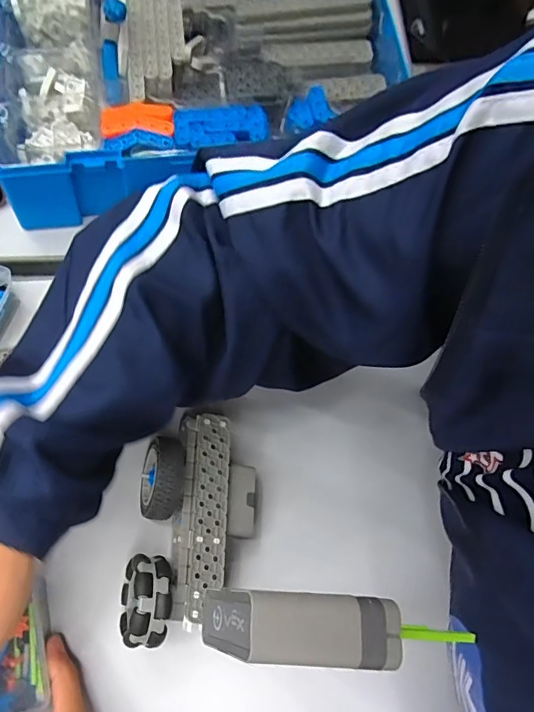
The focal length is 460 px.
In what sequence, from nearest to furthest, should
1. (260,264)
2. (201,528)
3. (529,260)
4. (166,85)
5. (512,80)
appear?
1. (529,260)
2. (512,80)
3. (260,264)
4. (201,528)
5. (166,85)

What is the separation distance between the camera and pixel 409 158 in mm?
247

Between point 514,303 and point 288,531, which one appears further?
point 288,531

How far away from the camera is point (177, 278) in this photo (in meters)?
0.284

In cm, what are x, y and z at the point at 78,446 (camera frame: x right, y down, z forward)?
(-10.7, 5.2, 24.2)

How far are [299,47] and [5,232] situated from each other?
325mm

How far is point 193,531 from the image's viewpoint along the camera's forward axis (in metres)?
0.307

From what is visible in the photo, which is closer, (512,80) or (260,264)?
(512,80)

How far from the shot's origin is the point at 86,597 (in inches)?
11.78

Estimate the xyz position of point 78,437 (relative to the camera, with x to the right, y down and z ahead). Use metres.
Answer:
(-0.106, 0.047, 0.241)

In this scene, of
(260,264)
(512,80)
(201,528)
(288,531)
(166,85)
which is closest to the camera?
(512,80)

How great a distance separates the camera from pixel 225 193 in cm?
28.9

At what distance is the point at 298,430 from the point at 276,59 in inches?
13.95

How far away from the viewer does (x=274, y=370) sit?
336 mm

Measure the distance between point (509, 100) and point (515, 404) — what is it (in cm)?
11.4

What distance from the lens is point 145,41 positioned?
494 mm

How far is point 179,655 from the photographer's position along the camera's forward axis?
297 mm

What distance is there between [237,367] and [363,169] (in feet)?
0.402

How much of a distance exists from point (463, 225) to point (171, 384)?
0.534 feet

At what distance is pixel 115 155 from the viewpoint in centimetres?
42.1

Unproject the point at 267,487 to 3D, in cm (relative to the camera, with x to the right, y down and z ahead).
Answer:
(-0.2, 11.2, 37.1)

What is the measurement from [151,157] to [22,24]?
0.228 metres

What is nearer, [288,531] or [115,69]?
[288,531]
